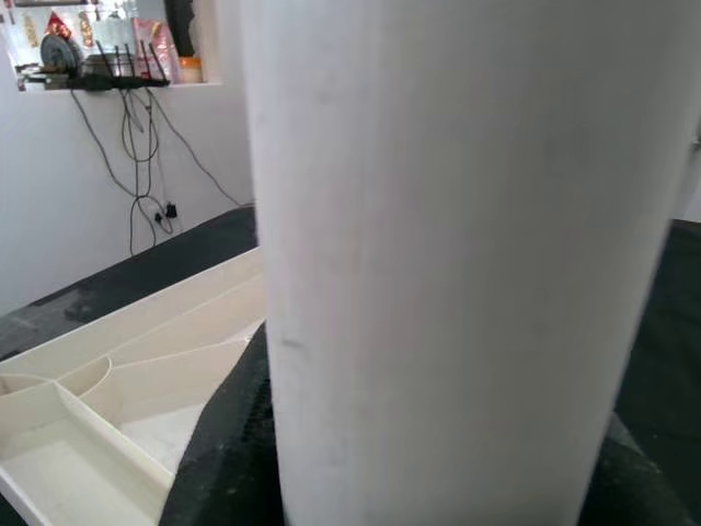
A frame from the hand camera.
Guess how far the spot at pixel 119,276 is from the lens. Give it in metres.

0.502 m.

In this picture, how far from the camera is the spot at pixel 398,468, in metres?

0.061 m.

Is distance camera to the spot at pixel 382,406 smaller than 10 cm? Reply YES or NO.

YES.

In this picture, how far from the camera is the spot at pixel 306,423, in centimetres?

6.3 cm.

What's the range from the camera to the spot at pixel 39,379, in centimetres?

31.1 cm.

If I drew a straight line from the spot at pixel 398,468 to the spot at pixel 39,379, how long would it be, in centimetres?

33.9 cm.

